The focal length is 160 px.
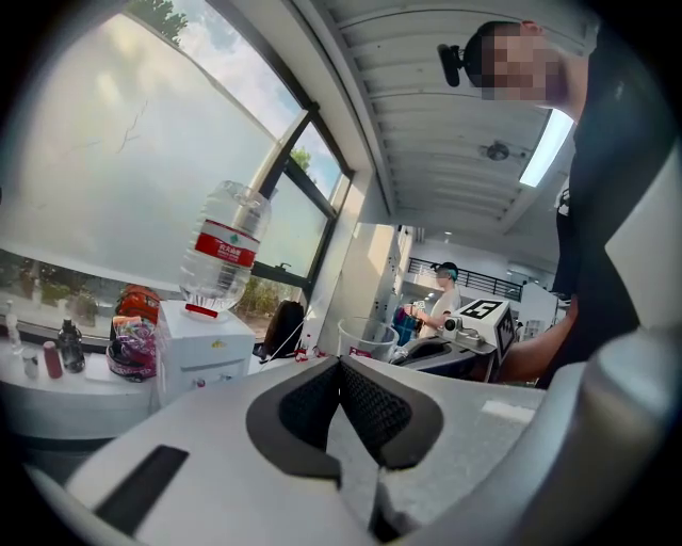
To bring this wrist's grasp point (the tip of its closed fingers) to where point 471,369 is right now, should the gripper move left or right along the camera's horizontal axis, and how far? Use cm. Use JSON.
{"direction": "right", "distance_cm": 14.4}

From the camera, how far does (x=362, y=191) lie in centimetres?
182.7

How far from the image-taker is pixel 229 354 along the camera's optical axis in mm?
454

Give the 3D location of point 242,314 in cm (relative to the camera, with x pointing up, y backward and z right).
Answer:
(-33.8, -114.9, -80.6)

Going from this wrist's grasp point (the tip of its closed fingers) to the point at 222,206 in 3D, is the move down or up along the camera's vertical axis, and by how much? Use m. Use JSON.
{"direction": "up", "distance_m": 0.265}

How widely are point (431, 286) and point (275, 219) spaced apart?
18.330 feet

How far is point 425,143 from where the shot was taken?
145.7 centimetres

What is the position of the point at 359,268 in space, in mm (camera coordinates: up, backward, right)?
(38, -1601, 168)

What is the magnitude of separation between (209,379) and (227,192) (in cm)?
63.6

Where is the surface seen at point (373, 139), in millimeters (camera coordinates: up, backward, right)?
(1495, -1490, 343)

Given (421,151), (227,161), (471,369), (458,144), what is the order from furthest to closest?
(421,151) > (458,144) > (227,161) > (471,369)

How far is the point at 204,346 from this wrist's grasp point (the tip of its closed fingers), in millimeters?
526

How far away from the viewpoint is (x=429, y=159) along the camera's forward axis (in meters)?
1.649

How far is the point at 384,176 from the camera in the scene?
2010mm

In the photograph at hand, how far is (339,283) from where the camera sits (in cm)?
163.9

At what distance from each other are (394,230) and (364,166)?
98.3 cm

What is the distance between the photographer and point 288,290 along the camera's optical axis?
5.057 ft

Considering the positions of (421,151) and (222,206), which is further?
(421,151)

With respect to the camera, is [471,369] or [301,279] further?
[301,279]

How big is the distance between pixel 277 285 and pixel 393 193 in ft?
7.516

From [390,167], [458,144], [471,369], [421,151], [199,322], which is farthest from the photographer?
[390,167]

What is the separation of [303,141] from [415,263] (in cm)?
554.7

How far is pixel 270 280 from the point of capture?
1.318 meters

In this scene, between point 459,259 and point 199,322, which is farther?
point 459,259

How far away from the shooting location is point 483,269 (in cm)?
498.3

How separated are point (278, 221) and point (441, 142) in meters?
1.954

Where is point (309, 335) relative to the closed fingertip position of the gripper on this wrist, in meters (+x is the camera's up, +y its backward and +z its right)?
(-0.581, -1.417, -0.341)
